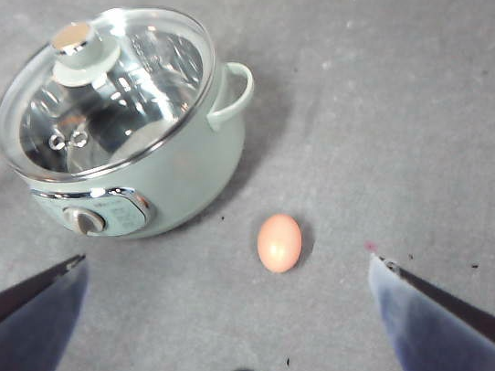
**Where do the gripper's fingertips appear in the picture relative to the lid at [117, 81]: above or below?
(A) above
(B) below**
(B)

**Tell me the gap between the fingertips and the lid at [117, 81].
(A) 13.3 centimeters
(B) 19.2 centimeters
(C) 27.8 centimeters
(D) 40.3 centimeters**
(D)

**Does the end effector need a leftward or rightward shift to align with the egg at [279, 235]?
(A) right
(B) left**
(A)

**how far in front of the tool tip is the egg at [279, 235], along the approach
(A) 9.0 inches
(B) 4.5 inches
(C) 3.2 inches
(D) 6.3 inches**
(A)

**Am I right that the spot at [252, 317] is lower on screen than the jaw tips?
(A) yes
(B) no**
(A)

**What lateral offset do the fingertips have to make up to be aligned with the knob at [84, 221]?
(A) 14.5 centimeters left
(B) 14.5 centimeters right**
(A)

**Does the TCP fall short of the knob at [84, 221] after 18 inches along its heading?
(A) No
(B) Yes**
(A)

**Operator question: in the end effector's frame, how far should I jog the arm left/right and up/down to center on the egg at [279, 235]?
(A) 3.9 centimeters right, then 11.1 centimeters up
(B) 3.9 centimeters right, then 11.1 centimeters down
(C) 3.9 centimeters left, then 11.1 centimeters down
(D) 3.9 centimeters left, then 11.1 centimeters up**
(B)

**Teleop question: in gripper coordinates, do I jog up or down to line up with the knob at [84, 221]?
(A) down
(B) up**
(A)

